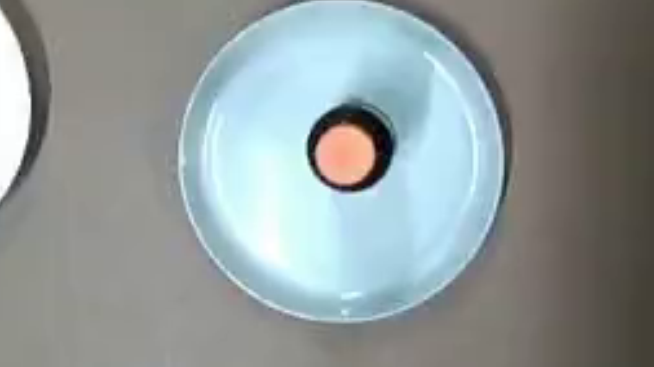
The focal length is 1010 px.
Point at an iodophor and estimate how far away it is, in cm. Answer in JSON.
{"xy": [350, 146], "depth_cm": 48.5}
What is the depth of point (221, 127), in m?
0.58
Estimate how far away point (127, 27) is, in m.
0.58
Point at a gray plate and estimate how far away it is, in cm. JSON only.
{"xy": [246, 205], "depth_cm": 58.9}
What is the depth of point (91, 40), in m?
0.58
